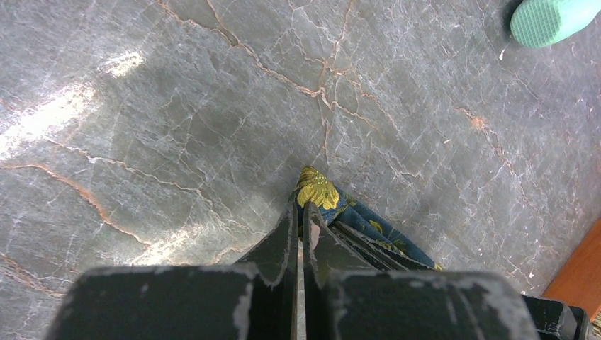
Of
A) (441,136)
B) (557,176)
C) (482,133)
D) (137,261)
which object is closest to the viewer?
(137,261)

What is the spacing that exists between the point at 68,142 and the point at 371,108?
0.543 feet

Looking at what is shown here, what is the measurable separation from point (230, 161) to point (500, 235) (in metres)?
0.285

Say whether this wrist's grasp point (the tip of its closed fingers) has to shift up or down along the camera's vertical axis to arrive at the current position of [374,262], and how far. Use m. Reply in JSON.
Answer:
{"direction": "down", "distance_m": 0.033}

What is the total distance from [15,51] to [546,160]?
0.417 meters

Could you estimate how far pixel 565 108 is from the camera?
309 mm

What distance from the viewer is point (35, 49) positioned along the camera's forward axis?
0.122 m

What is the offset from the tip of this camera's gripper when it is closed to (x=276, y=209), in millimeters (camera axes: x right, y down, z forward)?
(-16, 5, 38)

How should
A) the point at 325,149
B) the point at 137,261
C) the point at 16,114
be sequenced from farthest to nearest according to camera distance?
the point at 325,149 → the point at 137,261 → the point at 16,114

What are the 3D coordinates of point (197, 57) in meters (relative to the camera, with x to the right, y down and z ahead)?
(-0.053, -0.056, 0.149)

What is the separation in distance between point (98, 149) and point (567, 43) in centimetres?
38.6

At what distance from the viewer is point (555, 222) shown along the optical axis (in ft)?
1.171

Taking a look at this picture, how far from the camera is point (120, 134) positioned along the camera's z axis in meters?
0.142

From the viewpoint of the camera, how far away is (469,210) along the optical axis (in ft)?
0.903

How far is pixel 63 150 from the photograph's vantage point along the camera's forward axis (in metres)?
0.133

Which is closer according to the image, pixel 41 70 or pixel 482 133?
pixel 41 70

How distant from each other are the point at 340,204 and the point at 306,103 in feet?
0.205

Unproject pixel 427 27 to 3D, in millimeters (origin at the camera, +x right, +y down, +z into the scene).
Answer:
(83, -98, 207)

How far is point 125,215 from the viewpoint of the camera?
5.93 inches

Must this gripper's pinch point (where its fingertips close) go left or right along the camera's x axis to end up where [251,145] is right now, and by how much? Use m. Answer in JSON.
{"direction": "left", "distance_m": 0.028}

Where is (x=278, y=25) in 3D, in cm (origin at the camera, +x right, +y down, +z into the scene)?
(-1.4, -7.8, 16.3)

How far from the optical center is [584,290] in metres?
0.368

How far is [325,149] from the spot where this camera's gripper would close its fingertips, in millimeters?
56

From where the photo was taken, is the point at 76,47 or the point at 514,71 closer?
the point at 76,47

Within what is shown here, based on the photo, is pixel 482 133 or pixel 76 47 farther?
pixel 482 133

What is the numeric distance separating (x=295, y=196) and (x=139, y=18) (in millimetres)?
107

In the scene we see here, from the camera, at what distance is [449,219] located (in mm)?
266
